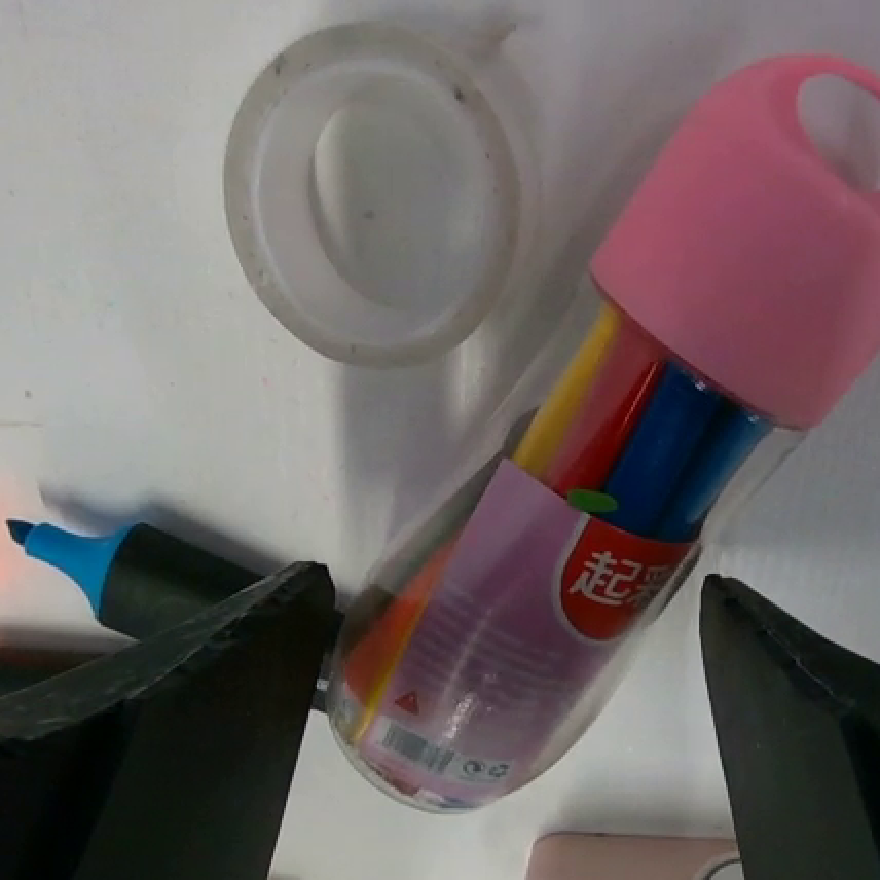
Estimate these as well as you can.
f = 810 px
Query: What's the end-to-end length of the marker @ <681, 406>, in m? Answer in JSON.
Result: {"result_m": 0.024}
